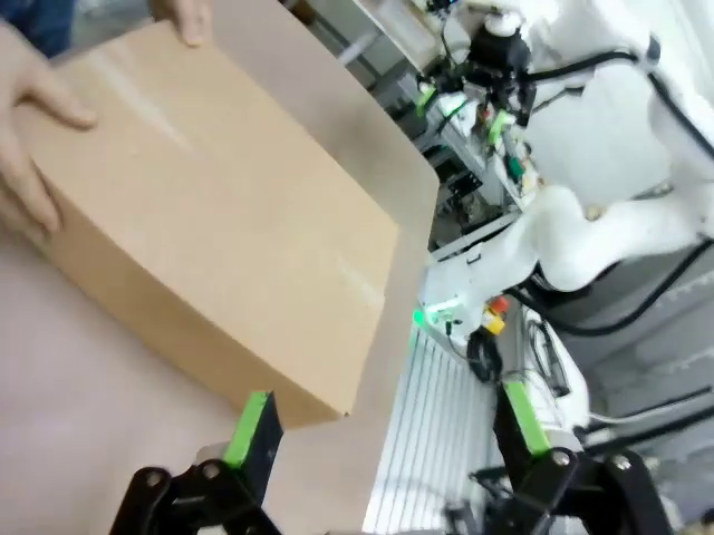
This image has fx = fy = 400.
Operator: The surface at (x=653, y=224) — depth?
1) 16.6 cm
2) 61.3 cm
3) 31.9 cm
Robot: 2
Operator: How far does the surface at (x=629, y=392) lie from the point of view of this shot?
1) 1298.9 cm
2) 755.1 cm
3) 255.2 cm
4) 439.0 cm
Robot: 3
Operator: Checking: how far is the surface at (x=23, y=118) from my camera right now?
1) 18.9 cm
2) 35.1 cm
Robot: 1
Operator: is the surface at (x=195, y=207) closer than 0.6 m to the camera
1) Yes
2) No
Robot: 1
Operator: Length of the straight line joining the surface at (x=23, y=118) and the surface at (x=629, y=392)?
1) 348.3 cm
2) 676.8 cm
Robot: 1
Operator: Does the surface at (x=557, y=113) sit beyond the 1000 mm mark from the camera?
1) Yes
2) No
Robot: 1
